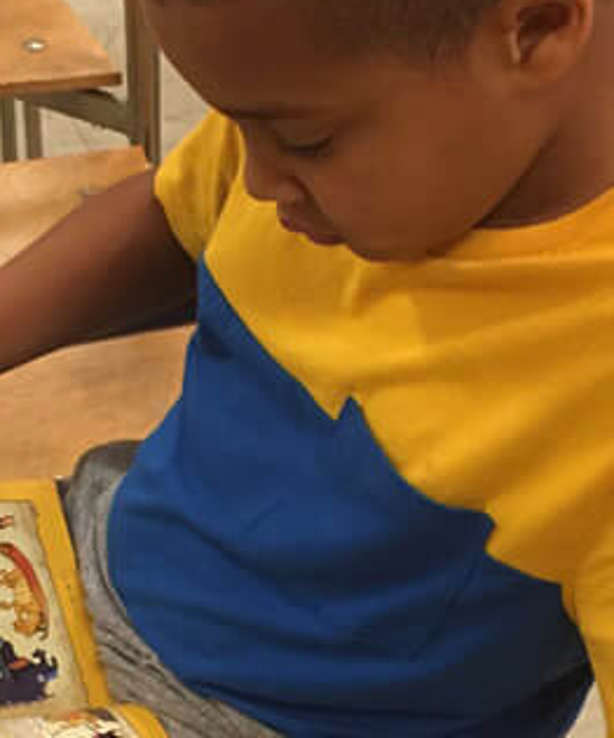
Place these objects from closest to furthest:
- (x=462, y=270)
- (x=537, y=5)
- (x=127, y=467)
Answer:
(x=537, y=5) → (x=462, y=270) → (x=127, y=467)

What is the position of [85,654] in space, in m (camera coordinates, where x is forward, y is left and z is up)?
(0.87, 0.11, -0.15)

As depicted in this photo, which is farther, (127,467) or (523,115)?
(127,467)

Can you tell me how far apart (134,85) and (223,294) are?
584 millimetres

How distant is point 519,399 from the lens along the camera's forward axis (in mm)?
659

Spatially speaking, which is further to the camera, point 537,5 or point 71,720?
point 71,720

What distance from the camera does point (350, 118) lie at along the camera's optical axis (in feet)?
1.92

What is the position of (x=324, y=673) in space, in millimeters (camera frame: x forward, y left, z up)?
(755, -8, -136)

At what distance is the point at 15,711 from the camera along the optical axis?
2.74 ft

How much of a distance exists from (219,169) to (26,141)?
1081 millimetres

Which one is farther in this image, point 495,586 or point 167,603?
point 167,603

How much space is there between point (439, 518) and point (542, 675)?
9 cm

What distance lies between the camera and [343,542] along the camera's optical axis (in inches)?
28.8

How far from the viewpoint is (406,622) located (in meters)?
0.72

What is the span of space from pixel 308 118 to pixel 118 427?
0.57 m

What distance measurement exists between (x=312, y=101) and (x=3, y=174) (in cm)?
80

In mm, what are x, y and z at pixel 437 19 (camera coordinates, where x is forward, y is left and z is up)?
(555, -42, 113)

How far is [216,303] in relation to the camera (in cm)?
82

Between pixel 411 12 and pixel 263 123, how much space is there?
8cm

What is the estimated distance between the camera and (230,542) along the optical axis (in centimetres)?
79

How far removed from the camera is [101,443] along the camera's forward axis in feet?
3.51

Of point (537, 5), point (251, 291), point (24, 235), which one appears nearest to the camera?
point (537, 5)

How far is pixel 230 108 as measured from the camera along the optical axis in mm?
606
